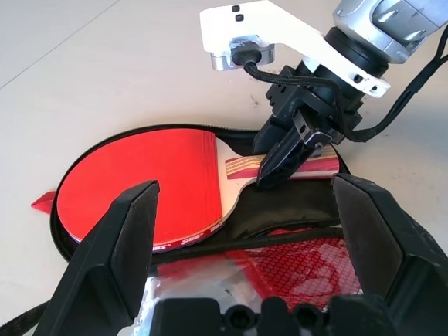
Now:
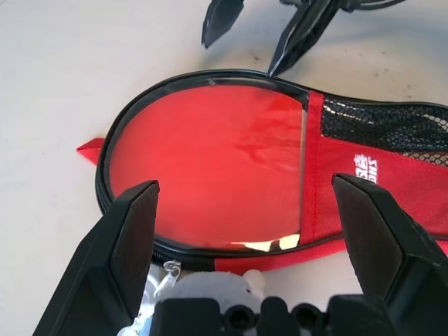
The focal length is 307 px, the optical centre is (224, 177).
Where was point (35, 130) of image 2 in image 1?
[57, 167]
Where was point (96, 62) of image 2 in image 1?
[114, 104]
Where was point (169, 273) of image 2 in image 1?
hidden
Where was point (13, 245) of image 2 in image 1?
[35, 273]
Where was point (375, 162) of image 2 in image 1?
hidden
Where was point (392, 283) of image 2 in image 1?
on the gripper
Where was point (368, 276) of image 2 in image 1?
on the gripper
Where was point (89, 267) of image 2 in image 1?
on the gripper
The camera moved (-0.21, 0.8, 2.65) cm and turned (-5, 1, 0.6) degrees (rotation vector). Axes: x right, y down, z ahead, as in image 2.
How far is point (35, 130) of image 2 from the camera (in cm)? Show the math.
Match in image 1: (57, 167)
Lens distortion: small
With the camera's turn undone = (57, 167) rotated by (5, -1, -0.6) degrees = (49, 142)
Shift in x = 49 − 35 = 14 px
Pixels from centre = 49 − 224 = -175 px
Depth = (focal length × move right − pixels from centre × move ahead) / shift = (307 × (-0.21) − (-175) × 2.65) / 14 = (-64.47 − (-463.75)) / 14 = 399.28 / 14 = 28.5 cm
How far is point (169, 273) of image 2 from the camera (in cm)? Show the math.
Match in image 1: hidden, so can't triangulate
Depth by eye ≈ 20.1 cm
